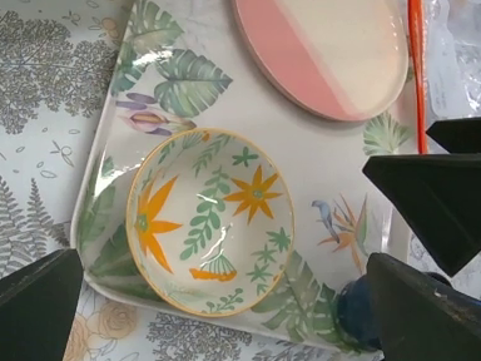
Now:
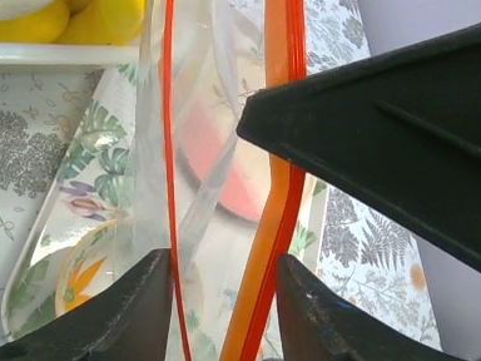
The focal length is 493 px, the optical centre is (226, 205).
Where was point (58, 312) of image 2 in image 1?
[131, 244]
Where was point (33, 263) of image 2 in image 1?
[98, 191]
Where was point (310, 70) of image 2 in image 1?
out of view
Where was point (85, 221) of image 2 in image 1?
[149, 137]
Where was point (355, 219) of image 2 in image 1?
[454, 108]
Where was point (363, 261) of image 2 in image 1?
hidden
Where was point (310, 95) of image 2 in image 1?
moved
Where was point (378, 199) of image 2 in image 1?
moved
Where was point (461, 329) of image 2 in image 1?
out of view
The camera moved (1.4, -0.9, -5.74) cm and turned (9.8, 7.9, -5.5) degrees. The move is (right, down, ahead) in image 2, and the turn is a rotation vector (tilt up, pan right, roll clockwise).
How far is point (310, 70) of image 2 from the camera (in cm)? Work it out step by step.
Same point in image 1: out of view, so can't triangulate
Estimated depth ≈ 68.7 cm
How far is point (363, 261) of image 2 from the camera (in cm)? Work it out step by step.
Same point in image 1: hidden, so can't triangulate
Estimated depth ≈ 65.9 cm
